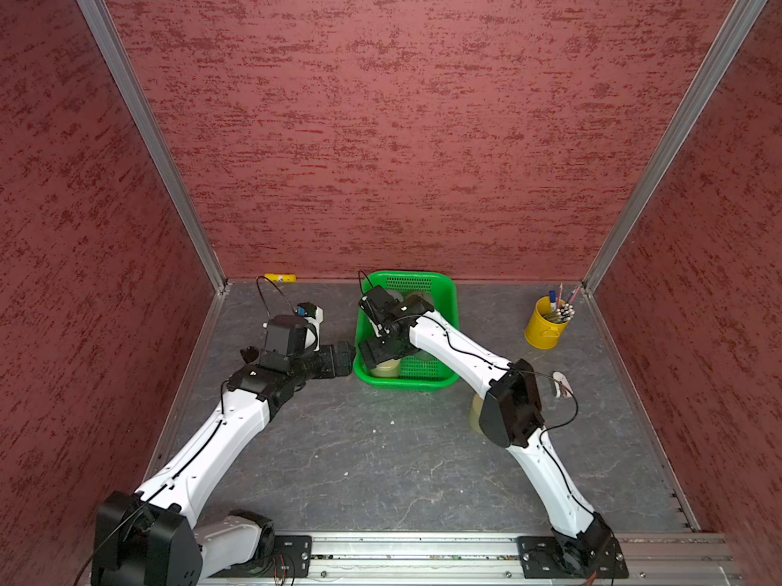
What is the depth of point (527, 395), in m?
0.62
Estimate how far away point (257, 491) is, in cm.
83.7
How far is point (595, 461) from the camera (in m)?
0.89
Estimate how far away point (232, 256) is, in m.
1.20
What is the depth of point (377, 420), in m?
0.94
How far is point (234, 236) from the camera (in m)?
1.14
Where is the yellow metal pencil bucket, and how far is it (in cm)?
(541, 332), 101.8 cm
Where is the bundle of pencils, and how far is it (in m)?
(561, 311), 0.941 m
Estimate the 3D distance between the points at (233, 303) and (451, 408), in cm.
72.4
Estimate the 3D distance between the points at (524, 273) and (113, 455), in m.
1.18
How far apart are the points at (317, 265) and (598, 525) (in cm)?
96.5
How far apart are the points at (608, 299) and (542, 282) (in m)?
0.20
